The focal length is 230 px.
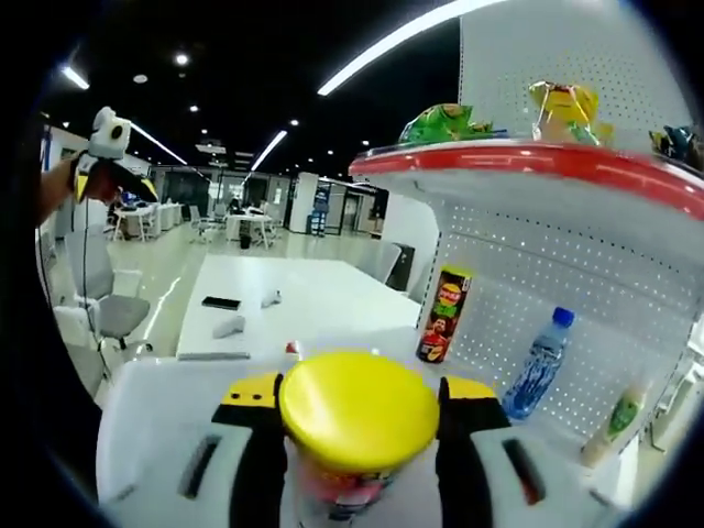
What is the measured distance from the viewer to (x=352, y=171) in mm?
400

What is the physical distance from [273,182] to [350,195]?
2.50 metres

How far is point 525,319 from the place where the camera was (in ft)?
1.26

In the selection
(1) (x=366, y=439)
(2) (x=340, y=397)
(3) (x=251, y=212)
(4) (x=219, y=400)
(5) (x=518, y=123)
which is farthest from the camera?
(3) (x=251, y=212)

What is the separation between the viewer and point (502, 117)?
40.9cm

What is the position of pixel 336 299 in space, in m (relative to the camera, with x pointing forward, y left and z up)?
(1.171, 0.136, -0.179)

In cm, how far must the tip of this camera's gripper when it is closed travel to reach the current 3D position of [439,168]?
20.8

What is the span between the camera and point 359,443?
0.06 metres

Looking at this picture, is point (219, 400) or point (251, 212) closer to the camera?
point (219, 400)

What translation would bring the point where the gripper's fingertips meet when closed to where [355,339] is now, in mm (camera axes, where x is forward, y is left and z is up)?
(385, 27, -116)

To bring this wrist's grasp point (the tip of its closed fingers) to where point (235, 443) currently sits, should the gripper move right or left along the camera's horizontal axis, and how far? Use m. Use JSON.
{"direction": "left", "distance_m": 0.048}

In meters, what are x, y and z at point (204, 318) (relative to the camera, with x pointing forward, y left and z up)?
(0.697, 0.587, -0.199)

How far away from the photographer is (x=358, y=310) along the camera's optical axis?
1.08m

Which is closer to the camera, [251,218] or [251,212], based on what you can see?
[251,218]

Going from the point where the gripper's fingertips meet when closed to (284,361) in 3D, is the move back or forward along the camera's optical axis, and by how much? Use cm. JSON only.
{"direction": "forward", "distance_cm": 17.1}

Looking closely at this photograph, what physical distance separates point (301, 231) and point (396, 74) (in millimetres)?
5641

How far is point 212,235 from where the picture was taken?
556.7 cm

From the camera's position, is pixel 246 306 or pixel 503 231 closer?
pixel 503 231

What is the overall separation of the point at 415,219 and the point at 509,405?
9.848 feet

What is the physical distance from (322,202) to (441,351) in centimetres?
696.7

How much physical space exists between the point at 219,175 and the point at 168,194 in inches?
74.60

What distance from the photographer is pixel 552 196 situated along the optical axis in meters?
0.19

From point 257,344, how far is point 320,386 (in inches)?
26.74

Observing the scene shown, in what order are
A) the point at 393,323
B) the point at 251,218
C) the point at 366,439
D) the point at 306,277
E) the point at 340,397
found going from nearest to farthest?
the point at 366,439 < the point at 340,397 < the point at 393,323 < the point at 306,277 < the point at 251,218

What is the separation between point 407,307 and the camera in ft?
4.04

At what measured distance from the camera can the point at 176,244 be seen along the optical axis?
4.23 metres

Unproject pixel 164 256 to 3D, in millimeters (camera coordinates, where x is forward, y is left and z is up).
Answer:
(3317, 3894, 155)
